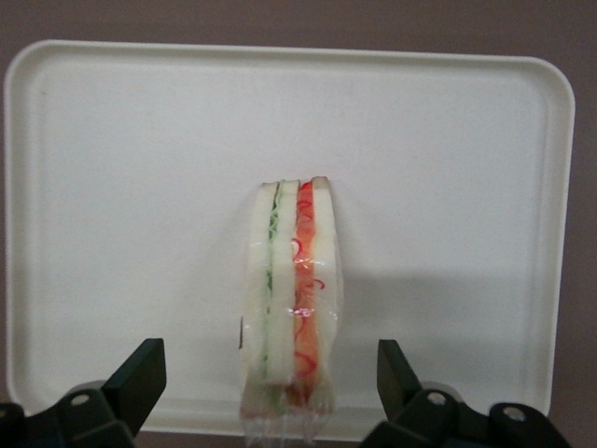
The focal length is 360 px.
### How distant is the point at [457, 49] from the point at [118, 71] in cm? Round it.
23 centimeters

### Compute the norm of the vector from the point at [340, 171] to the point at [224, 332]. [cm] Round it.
14 centimeters

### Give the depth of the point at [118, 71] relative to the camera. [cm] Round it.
25 centimeters

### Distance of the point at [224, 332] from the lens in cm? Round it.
26 centimeters

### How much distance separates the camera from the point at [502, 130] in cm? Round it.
25 centimeters

